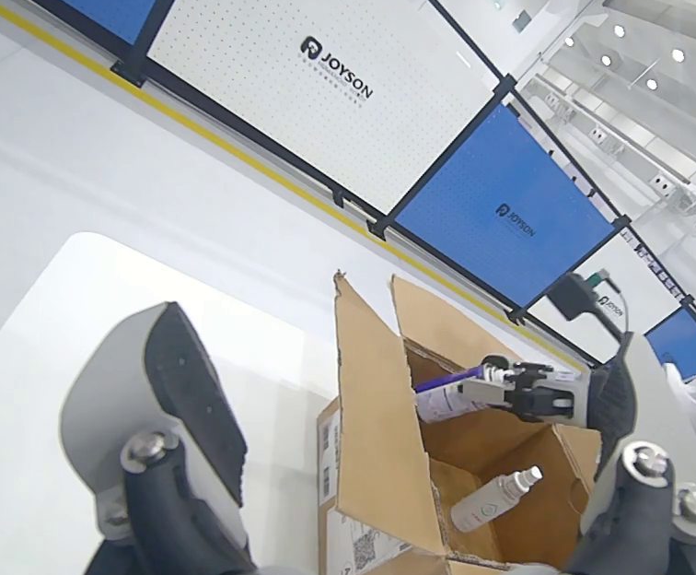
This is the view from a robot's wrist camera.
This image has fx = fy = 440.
[request] Please give distance of the can located at (447, 393) from the spot at (217, 124).
[reply] 232 centimetres
[request] Where along the depth axis is the spot at (48, 568), counting from the camera?
[reply] 30 centimetres
[request] What's the length of the vector from the white spray bottle located at (493, 498) to the spot at (310, 264)?
[reply] 163 centimetres
